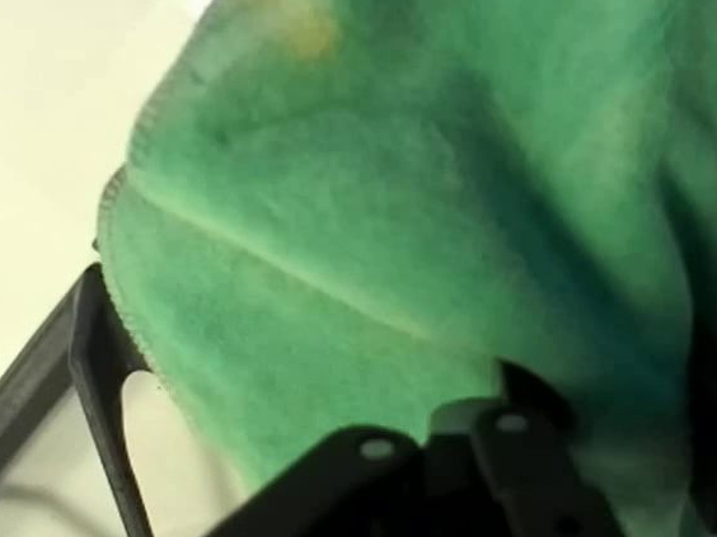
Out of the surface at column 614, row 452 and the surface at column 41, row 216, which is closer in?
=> surface at column 614, row 452
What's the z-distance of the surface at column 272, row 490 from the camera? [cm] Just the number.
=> 11.2
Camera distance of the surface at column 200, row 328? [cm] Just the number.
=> 16.4
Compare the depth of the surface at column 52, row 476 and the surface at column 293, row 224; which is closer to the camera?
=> surface at column 293, row 224
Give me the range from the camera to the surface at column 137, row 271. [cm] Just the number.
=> 16.4
